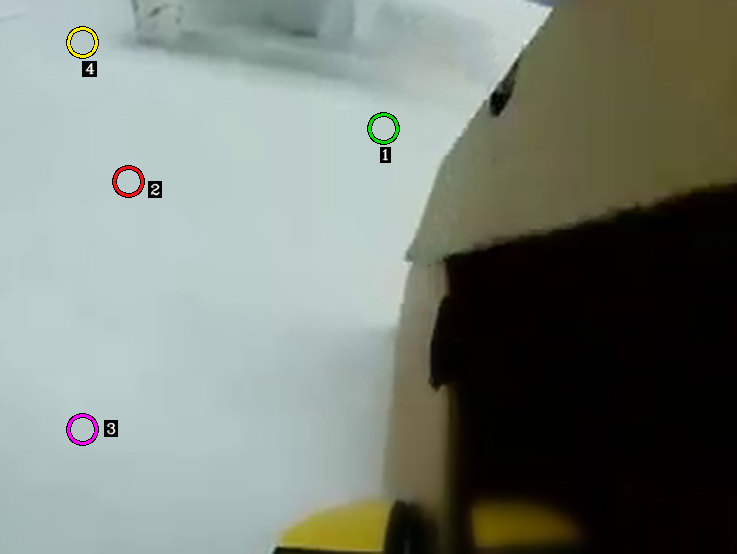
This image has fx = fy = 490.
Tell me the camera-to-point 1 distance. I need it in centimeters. 36.2 centimetres
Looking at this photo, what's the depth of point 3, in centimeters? 16.9 centimetres
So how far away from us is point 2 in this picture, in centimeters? 27.9 centimetres
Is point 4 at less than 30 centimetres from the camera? No
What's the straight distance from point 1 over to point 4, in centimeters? 37.3 centimetres
